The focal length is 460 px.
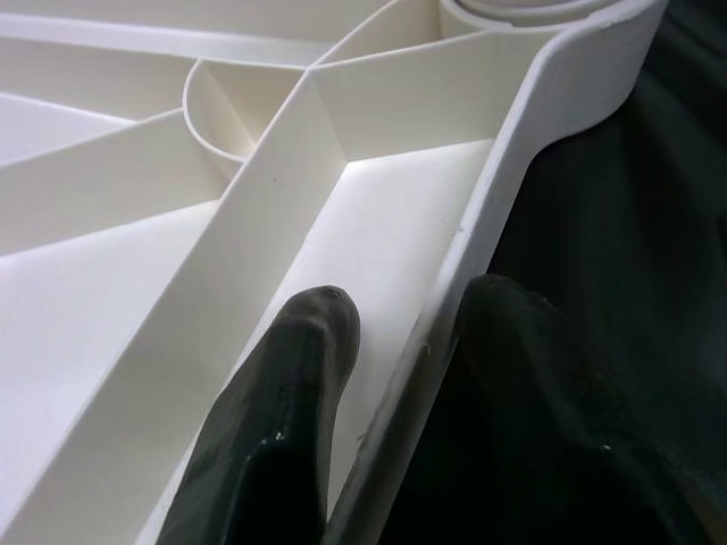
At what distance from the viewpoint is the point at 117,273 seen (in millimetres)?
174

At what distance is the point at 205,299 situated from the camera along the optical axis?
118mm

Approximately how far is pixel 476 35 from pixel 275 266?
0.085m

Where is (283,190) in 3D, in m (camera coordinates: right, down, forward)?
(-0.025, -0.025, 0.140)

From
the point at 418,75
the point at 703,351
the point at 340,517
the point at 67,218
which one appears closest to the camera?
the point at 340,517

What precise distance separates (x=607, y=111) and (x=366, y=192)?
0.248ft

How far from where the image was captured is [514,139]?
0.104m

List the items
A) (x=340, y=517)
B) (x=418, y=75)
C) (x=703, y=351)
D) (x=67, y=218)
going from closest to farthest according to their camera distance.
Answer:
1. (x=340, y=517)
2. (x=703, y=351)
3. (x=418, y=75)
4. (x=67, y=218)

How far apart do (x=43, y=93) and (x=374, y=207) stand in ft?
0.652

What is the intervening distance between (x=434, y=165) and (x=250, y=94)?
2.68 inches

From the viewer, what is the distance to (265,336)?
73 millimetres

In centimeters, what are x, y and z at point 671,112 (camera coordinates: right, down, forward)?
(9.2, -4.8, 13.7)

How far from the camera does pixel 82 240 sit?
18.8cm

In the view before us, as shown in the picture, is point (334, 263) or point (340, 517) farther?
point (334, 263)

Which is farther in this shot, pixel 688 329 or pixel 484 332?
pixel 688 329

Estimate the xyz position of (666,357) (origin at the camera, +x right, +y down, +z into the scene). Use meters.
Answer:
(0.068, 0.019, 0.103)

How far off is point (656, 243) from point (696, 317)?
0.022m

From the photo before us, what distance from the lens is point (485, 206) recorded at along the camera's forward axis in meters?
0.097

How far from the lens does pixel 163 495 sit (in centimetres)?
11.5

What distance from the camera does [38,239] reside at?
0.629 ft

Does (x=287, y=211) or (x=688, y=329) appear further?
(x=287, y=211)

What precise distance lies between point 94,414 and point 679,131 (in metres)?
0.172

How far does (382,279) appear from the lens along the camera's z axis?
13.1 cm
